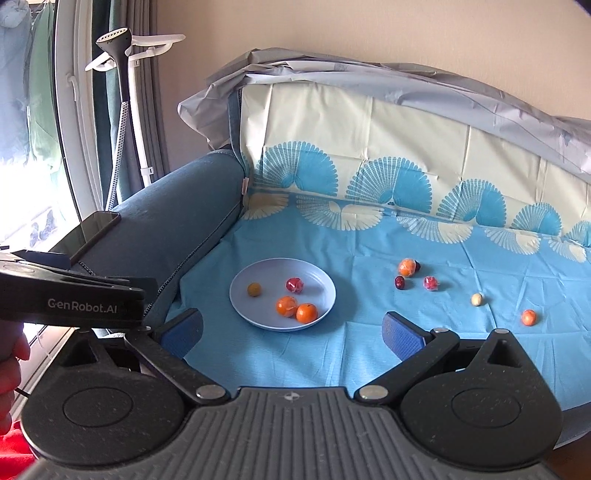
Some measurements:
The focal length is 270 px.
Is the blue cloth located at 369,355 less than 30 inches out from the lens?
yes
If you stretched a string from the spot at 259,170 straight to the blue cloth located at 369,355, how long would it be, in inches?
25.1
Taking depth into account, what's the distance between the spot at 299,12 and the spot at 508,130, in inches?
32.1
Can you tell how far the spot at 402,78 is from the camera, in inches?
25.9
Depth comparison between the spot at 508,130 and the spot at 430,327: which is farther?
spot at 508,130
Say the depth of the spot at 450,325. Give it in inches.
17.7
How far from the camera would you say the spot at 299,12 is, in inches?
28.2
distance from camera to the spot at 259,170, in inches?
33.0
